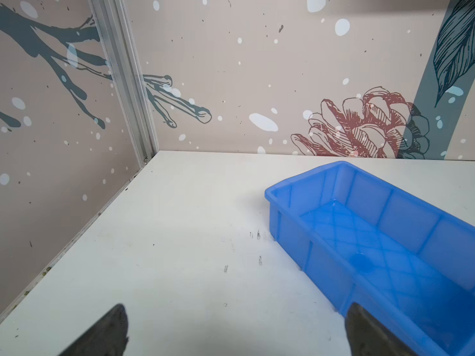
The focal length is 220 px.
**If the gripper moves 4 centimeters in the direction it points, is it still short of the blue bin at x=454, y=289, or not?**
yes

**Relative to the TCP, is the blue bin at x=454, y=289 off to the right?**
yes

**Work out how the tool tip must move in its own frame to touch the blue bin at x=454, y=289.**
right by 20.8 centimeters, down by 8.4 centimeters and forward by 8.1 centimeters

